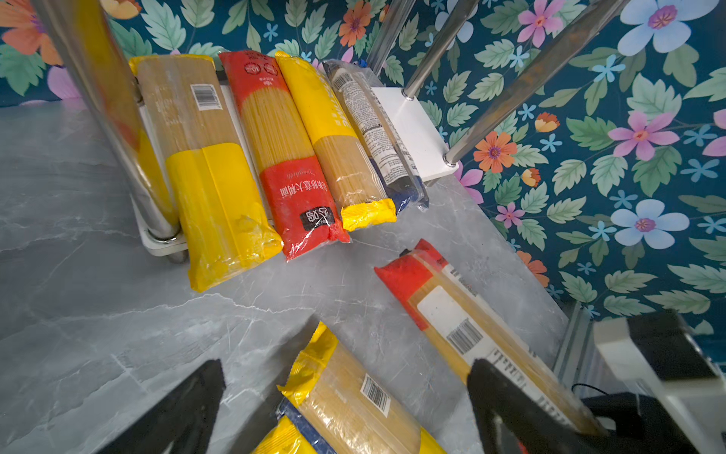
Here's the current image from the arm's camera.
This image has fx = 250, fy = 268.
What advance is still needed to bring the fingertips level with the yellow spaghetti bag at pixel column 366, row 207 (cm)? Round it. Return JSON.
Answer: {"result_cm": 23}
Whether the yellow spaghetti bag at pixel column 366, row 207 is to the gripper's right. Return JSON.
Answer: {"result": true}
